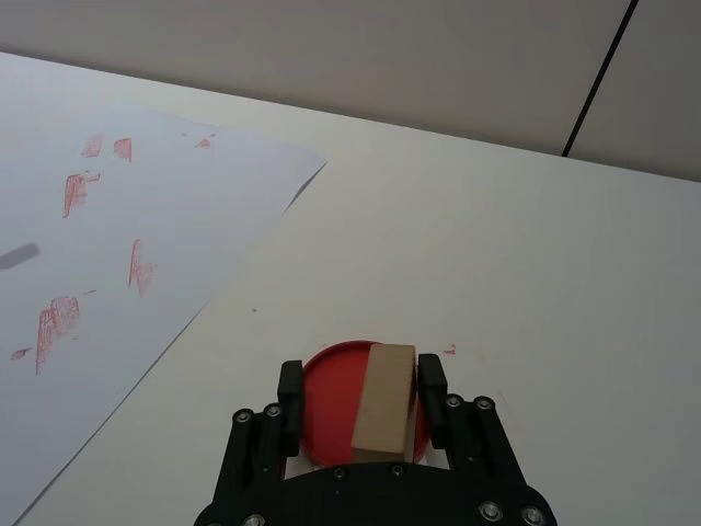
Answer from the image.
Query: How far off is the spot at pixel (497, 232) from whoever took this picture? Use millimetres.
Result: 277 mm
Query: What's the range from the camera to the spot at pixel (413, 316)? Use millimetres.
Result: 233 mm
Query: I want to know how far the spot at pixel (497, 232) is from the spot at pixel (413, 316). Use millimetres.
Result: 89 mm
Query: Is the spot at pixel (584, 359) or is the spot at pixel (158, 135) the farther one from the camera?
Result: the spot at pixel (158, 135)
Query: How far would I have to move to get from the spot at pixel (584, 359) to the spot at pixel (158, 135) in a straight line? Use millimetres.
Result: 333 mm
